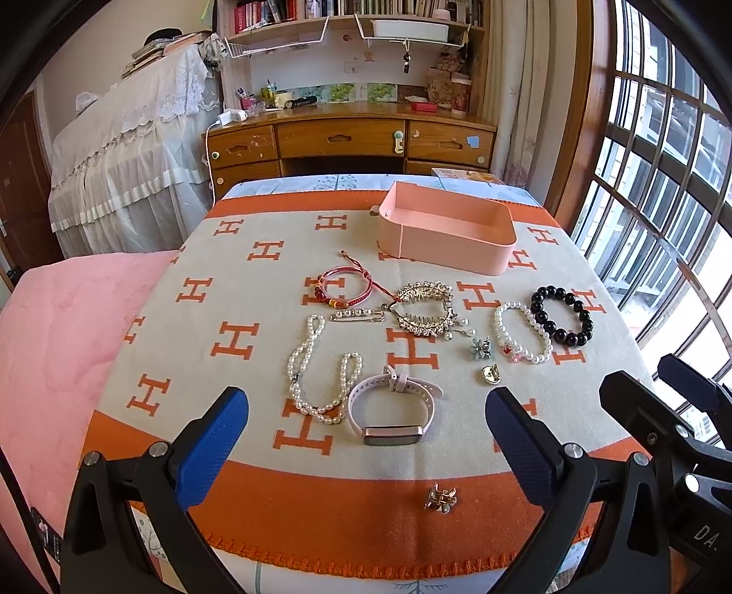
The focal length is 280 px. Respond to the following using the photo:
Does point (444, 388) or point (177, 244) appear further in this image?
point (177, 244)

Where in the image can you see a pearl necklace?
(304, 406)

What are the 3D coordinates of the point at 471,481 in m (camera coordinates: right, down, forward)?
(0.080, 0.128, 0.172)

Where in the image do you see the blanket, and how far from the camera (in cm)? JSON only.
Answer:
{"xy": [256, 293], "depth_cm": 30.8}

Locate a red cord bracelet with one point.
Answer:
(346, 288)

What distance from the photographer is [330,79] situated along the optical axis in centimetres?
109.9

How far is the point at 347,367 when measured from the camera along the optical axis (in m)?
0.243

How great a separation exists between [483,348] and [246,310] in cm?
24.6

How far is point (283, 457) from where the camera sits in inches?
7.41

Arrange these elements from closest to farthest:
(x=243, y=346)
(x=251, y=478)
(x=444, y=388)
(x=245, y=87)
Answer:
1. (x=251, y=478)
2. (x=444, y=388)
3. (x=243, y=346)
4. (x=245, y=87)

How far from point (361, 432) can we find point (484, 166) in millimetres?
1096

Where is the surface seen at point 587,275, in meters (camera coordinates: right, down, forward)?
(0.339, -0.053, 0.328)

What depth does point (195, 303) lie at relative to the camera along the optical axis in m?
0.298

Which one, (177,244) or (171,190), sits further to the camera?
(177,244)

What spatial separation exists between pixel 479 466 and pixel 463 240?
9.20 inches

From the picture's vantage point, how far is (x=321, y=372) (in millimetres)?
240

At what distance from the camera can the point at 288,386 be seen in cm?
23.1

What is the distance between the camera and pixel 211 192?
3.673ft

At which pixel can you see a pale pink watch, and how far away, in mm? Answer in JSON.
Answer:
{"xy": [394, 411], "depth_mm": 214}

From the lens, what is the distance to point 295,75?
1067mm

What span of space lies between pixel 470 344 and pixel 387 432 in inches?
4.90

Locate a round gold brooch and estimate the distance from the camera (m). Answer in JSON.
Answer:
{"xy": [491, 375], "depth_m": 0.230}

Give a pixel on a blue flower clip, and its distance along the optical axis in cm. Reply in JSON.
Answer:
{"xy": [481, 347], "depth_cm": 24.2}
